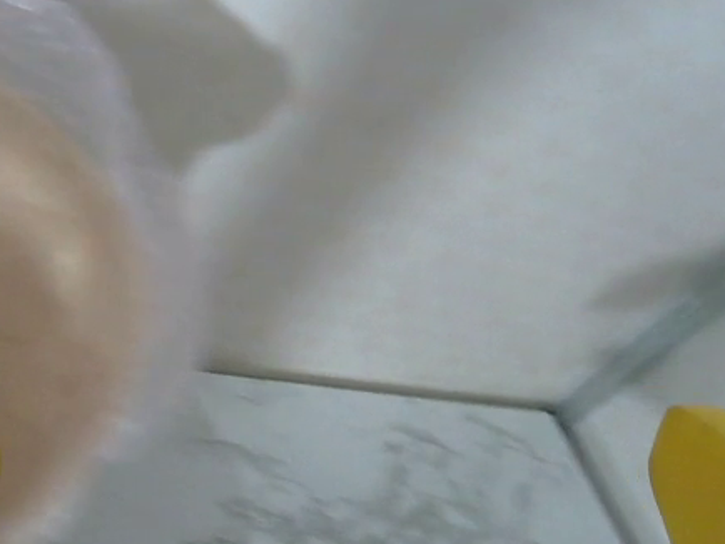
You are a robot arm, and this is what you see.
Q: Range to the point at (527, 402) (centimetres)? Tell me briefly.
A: The point at (527, 402) has a depth from the camera of 89.6 centimeters.
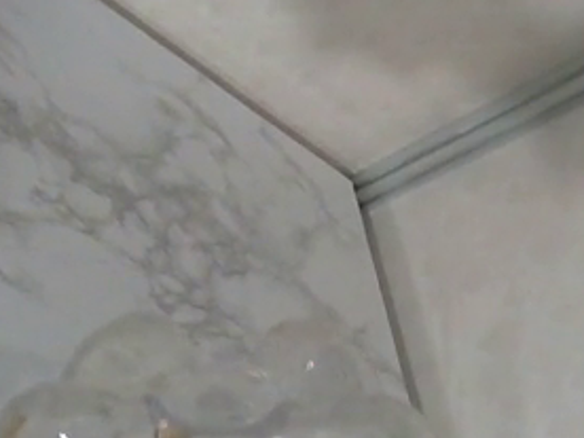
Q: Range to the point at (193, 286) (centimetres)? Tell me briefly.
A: The point at (193, 286) has a depth from the camera of 55.2 centimeters.
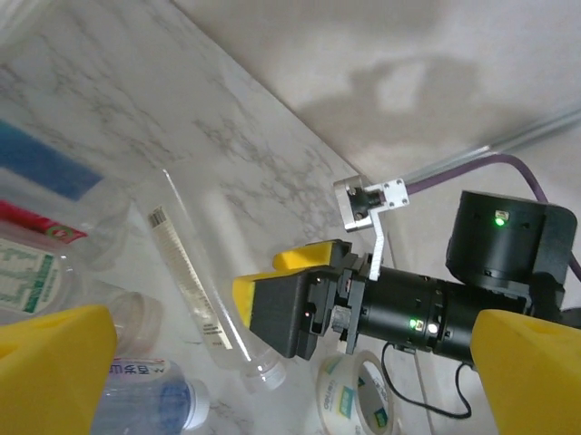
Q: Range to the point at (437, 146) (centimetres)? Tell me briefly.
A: The point at (437, 146) has a depth from the camera of 76.7 centimeters.
